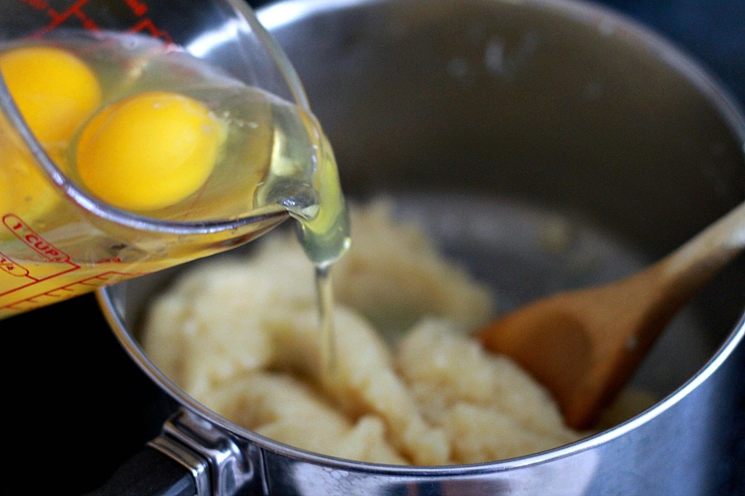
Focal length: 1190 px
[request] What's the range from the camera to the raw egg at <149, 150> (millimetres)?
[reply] Approx. 306 millimetres
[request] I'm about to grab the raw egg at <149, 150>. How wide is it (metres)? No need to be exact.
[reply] Approx. 0.04 metres
